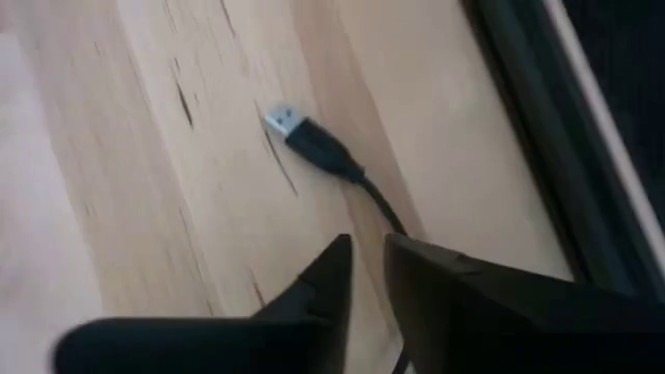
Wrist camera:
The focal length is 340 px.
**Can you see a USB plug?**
Yep.

